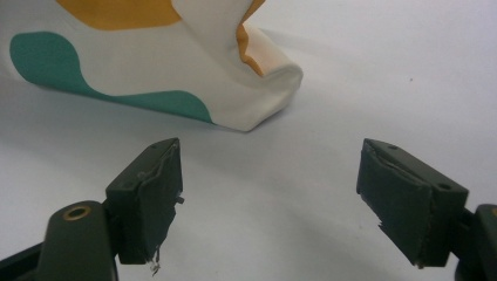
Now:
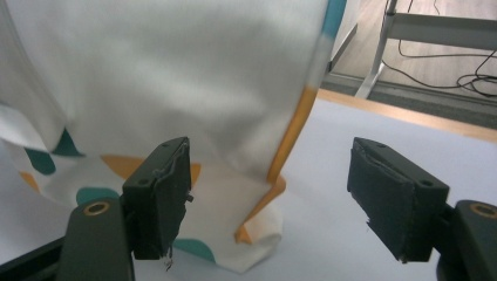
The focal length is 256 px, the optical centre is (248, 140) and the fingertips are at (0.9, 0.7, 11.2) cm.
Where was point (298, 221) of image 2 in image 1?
[317, 78]
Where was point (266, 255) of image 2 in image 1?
[281, 106]
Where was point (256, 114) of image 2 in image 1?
out of view
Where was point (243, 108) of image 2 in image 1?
out of view
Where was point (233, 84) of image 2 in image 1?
out of view
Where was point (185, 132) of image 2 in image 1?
out of view
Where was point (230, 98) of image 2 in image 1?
out of view
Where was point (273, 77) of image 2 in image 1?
out of view
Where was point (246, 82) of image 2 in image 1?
out of view
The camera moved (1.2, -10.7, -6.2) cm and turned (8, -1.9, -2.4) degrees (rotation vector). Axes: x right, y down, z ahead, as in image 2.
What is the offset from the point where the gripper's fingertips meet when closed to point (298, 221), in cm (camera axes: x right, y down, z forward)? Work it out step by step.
In image 1: (317, 78)
Lens distortion: small
Without the rotation = (317, 78) rotated by (-8, 1.9, 2.4) degrees = (326, 117)
Parallax in y = 117 - 221 = -104 px
Pixels from centre = 117 - 140 = -23 px
Depth = (focal length * move down - pixels from centre * move ahead) / parallax = (256 * (-10.7) - (-23) * (-6.2)) / (-104) = (-2739.2 - 142.6) / (-104) = -2881.8 / (-104) = 27.7 cm
Right of the camera ≈ 5.5 cm
Down from the camera ≈ 8.9 cm
Offset = (right, down, depth) - fingertips = (5.5, 8.9, 27.7) - (0.9, 0.7, 11.2) = (4.6, 8.2, 16.5) cm
Between the fingers? no
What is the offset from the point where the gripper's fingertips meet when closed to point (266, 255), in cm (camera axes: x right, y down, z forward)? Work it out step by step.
In image 1: (281, 106)
Lens distortion: small
Without the rotation = (281, 106) rotated by (-8, 1.9, 2.4) degrees = (290, 143)
Parallax in y = 143 - 255 = -112 px
Pixels from centre = 143 - 140 = 3 px
Depth = (focal length * move down - pixels from centre * move ahead) / parallax = (256 * (-10.7) - 3 * (-6.2)) / (-112) = (-2739.2 - (-18.6)) / (-112) = -2720.6 / (-112) = 24.3 cm
Right of the camera ≈ 1.8 cm
Down from the camera ≈ 11.1 cm
Offset = (right, down, depth) - fingertips = (1.8, 11.1, 24.3) - (0.9, 0.7, 11.2) = (0.9, 10.4, 13.1) cm
Between the fingers? no
